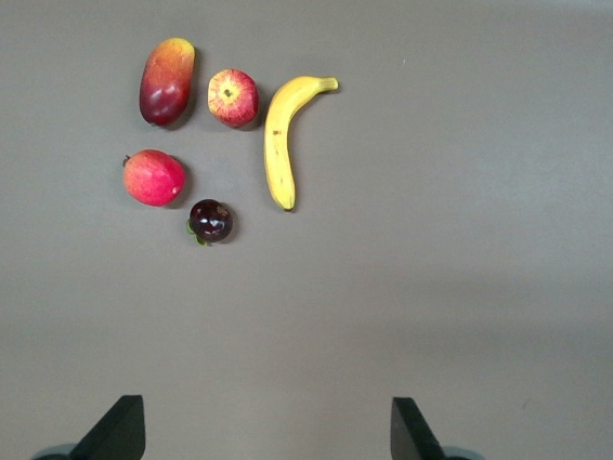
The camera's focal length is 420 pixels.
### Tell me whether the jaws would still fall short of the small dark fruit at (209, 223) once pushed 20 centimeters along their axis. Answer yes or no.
yes

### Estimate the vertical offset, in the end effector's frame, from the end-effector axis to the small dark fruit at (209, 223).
Move 7.6 centimeters up.

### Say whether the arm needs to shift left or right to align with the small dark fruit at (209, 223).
Left, I think.

